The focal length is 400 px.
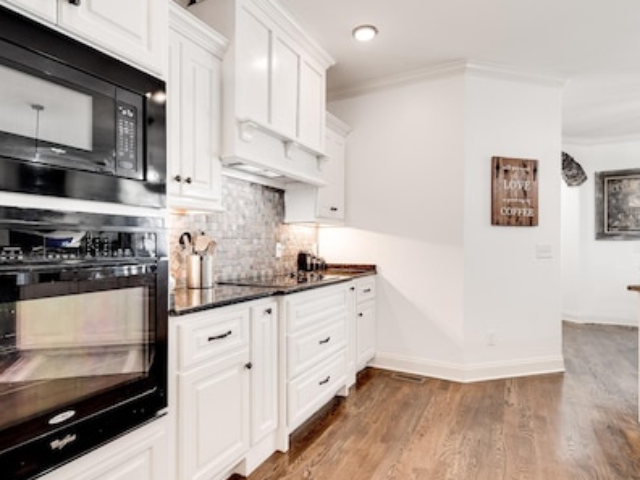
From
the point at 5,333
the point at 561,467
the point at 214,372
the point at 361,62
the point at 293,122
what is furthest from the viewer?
the point at 361,62

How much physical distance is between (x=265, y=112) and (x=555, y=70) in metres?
2.82

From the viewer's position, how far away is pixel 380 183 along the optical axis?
383 cm

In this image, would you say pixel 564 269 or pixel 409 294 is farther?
pixel 564 269

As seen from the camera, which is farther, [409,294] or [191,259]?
[409,294]

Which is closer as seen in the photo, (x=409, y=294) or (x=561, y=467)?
(x=561, y=467)

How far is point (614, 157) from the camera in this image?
6006 millimetres

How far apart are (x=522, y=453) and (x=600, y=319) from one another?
15.5 feet

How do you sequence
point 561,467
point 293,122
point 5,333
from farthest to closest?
point 293,122 > point 561,467 > point 5,333

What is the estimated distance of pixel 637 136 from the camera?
5.85m

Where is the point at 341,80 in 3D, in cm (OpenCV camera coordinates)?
(20, -148, 379)

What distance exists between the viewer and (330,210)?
362cm

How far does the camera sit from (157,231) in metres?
1.46

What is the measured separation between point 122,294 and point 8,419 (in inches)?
17.6

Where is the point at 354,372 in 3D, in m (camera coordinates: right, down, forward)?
(0.28, 1.09, 3.26)

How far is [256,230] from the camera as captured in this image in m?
3.08

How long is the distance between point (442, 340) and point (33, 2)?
343 centimetres

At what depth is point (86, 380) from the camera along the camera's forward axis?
123 cm

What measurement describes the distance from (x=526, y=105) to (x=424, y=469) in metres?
3.24

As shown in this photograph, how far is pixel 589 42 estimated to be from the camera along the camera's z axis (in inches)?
127

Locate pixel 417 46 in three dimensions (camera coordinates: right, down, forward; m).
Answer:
(0.77, -1.52, 3.23)

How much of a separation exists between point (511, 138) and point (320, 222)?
190cm

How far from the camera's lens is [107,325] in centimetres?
129
